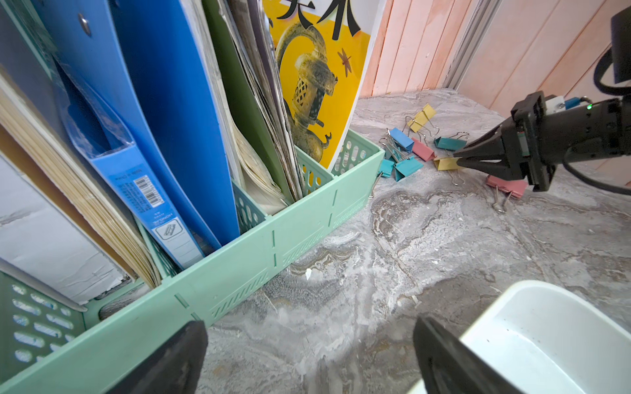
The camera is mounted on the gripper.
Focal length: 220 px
Query: Would a robot be mistaken if it reported that the blue folder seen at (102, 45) appears right of the pink clip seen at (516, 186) in the camera image?
Result: Yes
Query: Which way, right or left, is the correct direction to pan the camera to centre the blue folder?
Result: Left
Query: Is the pink clip closer to the image's left edge than to its right edge?
Result: No
Query: After mirroring the image left-to-right, which would appear higher, the pink clip or the blue folder?
Result: The blue folder
Query: Would the camera flash's light be stronger by the time it reached the blue folder than at the pink clip?
Result: Yes
Query: Does reaching the pink clip with the camera take a longer move than reaching the blue folder?
Result: Yes
